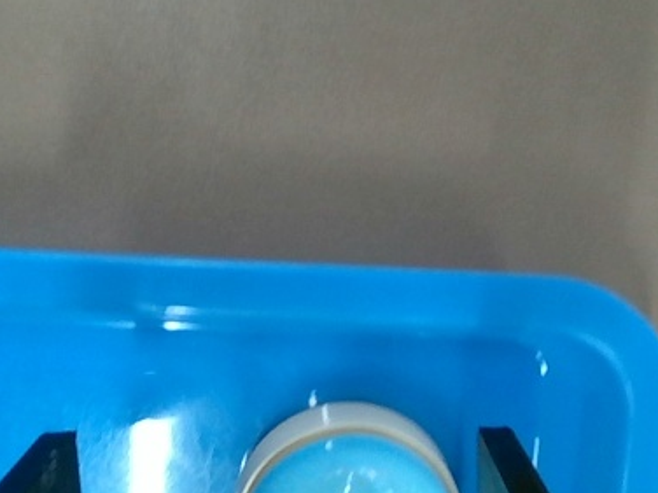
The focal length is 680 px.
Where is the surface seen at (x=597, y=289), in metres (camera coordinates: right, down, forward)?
(0.066, 0.010, 0.168)

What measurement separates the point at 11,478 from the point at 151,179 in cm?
8.5

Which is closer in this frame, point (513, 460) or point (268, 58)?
point (513, 460)

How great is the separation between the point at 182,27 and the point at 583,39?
11.2 cm

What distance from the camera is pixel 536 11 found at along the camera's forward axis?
7.27 inches

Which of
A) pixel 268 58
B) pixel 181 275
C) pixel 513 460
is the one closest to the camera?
pixel 513 460

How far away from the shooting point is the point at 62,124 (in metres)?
0.18

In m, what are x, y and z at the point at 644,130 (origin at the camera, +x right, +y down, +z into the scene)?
(0.091, -0.034, 0.193)

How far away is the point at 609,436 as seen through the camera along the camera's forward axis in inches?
7.16

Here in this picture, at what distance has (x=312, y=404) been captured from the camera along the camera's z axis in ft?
0.66

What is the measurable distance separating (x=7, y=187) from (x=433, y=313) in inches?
4.72

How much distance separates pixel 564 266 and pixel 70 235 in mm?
142

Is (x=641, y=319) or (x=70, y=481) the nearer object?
(x=70, y=481)

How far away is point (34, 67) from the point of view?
0.18 metres

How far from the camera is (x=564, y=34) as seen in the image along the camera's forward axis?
0.612 feet

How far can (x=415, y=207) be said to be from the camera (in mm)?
193

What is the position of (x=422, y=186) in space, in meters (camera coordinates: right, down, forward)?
(0.027, -0.017, 0.192)

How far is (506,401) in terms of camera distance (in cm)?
20.3

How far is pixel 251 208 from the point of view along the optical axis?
190 millimetres

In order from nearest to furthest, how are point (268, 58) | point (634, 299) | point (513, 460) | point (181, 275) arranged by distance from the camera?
point (513, 460) < point (181, 275) < point (268, 58) < point (634, 299)

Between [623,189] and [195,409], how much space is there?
0.14 meters

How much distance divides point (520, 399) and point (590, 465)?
0.082 ft
